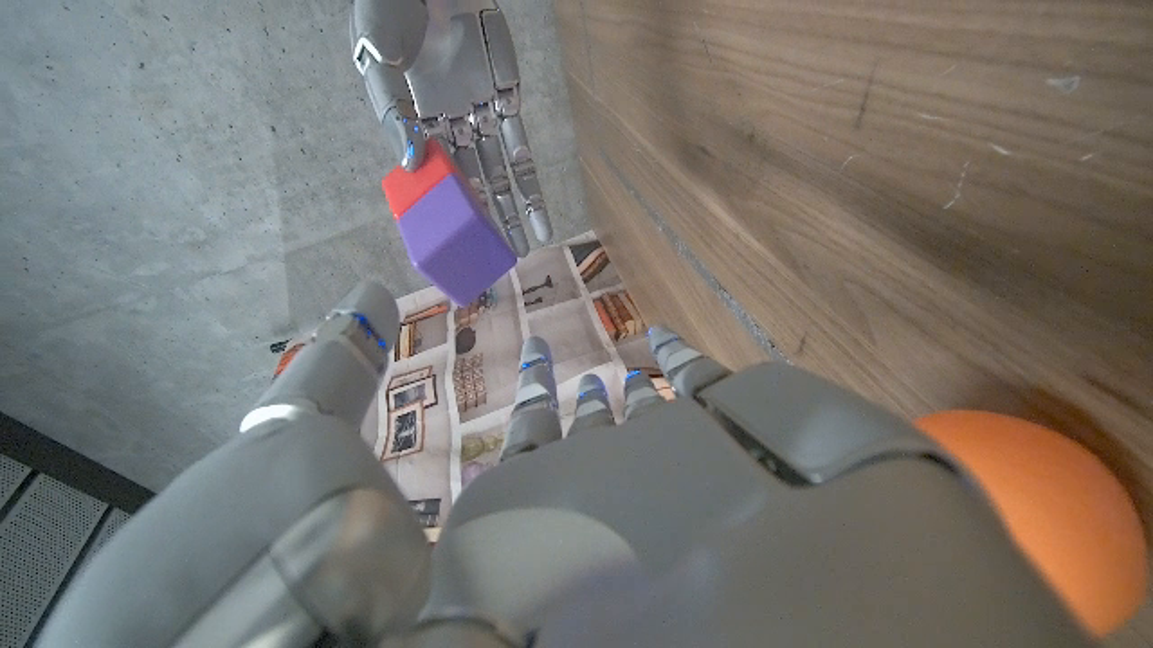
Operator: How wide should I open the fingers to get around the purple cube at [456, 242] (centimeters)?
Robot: approx. 5.5 cm
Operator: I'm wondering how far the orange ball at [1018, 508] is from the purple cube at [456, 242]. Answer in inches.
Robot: approx. 8.9 in
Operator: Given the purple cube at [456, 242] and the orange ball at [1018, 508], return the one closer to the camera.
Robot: the orange ball
